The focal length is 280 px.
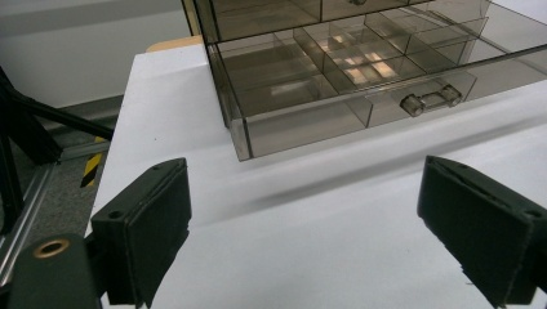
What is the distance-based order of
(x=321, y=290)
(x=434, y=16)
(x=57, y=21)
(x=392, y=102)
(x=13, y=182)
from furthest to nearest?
1. (x=57, y=21)
2. (x=13, y=182)
3. (x=434, y=16)
4. (x=392, y=102)
5. (x=321, y=290)

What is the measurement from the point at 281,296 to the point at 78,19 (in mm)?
1392

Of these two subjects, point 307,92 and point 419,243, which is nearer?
point 419,243

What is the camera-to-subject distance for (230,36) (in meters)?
0.18

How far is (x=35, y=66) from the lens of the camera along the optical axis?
115.6 centimetres

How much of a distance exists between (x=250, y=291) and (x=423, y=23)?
23.2 cm

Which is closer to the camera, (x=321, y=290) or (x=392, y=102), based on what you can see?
(x=321, y=290)

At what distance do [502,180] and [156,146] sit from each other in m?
0.24

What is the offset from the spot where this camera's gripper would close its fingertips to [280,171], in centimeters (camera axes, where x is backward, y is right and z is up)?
(-8.1, -0.5, -0.4)

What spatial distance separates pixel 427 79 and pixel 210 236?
6.04 inches

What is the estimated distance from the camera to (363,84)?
0.24 metres

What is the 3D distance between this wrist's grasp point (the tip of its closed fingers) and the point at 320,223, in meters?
0.06

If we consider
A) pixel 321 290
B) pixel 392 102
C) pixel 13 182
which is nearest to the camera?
pixel 321 290

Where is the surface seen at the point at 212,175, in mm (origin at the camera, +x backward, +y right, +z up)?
(-197, -43, -15)

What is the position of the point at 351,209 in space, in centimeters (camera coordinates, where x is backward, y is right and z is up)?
(-16.8, 4.6, -3.3)

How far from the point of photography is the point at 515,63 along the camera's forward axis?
0.559 ft

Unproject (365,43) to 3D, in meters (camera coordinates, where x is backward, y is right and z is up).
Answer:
(-0.217, 0.071, 0.087)

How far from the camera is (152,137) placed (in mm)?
235

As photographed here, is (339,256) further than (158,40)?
No

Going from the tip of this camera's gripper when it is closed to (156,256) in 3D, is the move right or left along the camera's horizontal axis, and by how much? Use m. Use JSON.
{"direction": "left", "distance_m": 0.041}

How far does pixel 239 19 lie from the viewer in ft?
0.58

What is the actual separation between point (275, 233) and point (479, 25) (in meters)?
0.25

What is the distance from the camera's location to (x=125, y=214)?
0.211ft

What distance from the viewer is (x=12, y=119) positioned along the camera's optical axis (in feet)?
3.20

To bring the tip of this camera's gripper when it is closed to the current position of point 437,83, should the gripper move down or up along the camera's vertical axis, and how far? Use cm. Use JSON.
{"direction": "up", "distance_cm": 4.9}

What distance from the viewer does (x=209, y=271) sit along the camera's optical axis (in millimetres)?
147

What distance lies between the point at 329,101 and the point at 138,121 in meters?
0.18
